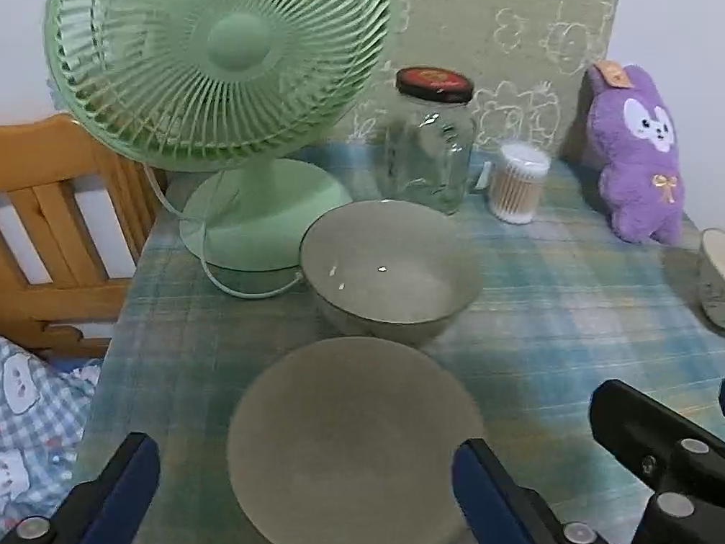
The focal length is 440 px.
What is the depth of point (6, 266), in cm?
60.6
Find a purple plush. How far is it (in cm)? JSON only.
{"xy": [628, 123], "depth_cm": 36.2}
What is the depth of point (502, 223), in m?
0.425
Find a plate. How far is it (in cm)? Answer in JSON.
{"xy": [344, 439], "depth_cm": 22.7}
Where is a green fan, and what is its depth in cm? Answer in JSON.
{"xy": [220, 3], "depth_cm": 18.6}
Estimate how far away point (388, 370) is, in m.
0.237
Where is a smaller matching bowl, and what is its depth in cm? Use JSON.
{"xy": [389, 269], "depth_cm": 33.5}
